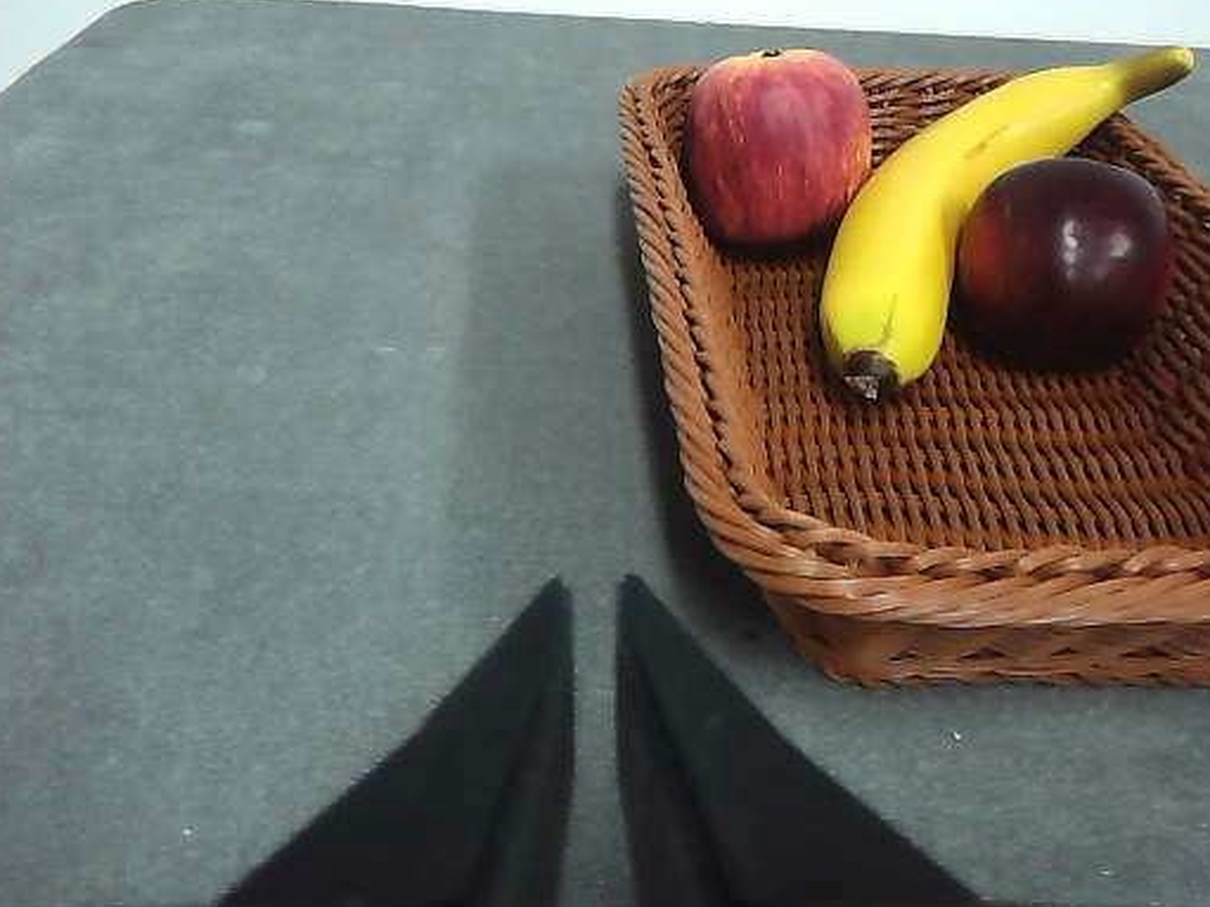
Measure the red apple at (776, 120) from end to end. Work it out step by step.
Actual span ≈ 6.7 cm
Opposite edges: (776, 50), (776, 242)
Span in the image = 242 − 50 = 192 px
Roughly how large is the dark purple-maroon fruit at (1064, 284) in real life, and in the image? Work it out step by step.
Actual span ≈ 6.5 cm
Opposite edges: (1064, 157), (1064, 368)
Span in the image = 368 − 157 = 211 px
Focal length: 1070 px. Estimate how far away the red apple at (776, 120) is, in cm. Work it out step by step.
Distance from the camera = focal length × actual span ÷ span in the image = 1070 × 6.7 ÷ 192 = 37.3 cm
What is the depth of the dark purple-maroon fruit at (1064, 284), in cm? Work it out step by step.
Distance from the camera = focal length × actual span ÷ span in the image = 1070 × 6.5 ÷ 211 = 33.0 cm
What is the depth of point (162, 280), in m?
0.393
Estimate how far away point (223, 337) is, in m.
0.366
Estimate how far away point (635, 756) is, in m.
0.102
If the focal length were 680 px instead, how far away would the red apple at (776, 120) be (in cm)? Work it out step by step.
Distance from the camera = focal length × actual span ÷ span in the image = 680 × 6.7 ÷ 192 = 23.7 cm
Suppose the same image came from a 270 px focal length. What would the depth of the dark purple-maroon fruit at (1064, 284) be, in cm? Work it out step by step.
Distance from the camera = focal length × actual span ÷ span in the image = 270 × 6.5 ÷ 211 = 8.3 cm
